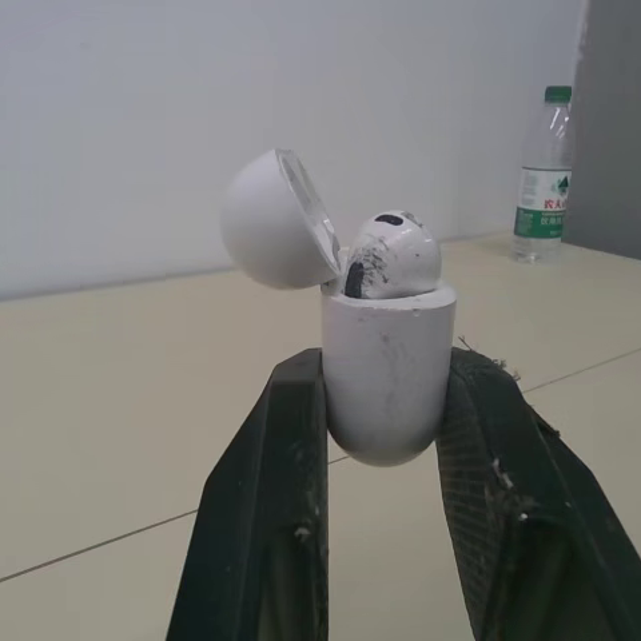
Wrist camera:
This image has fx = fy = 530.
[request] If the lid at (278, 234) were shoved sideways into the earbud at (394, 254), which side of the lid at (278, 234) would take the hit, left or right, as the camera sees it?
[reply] right
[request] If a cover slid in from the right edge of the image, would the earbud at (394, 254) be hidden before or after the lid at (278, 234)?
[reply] before
